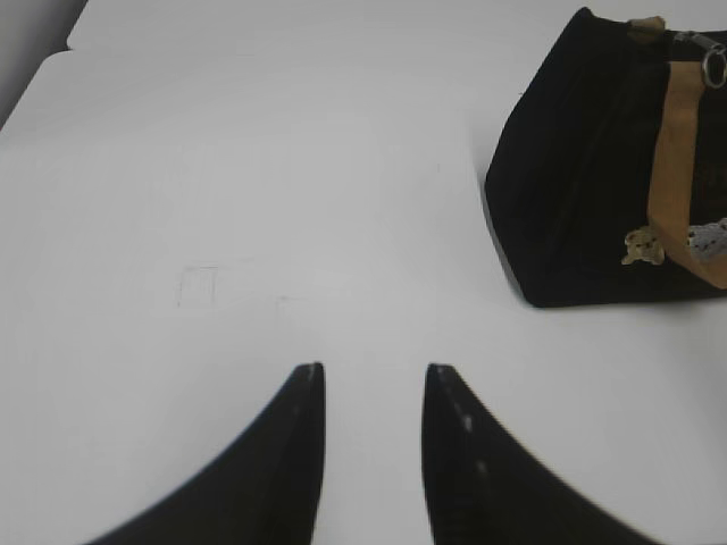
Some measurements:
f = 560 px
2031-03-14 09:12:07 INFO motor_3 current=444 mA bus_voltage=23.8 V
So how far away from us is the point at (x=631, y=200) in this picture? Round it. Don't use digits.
Twelve inches
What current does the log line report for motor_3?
The log line reports a current of 444 mA.
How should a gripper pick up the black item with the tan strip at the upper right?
Grip an edge gently and lift slowly.
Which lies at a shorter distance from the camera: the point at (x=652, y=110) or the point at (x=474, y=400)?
The point at (x=474, y=400)
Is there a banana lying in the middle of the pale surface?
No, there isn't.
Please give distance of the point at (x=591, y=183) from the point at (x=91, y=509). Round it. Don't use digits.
Twelve inches
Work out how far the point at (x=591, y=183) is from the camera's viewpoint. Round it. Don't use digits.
Twelve inches
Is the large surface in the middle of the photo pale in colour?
Yes, it is.
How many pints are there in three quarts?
There are six pints in three quarts.
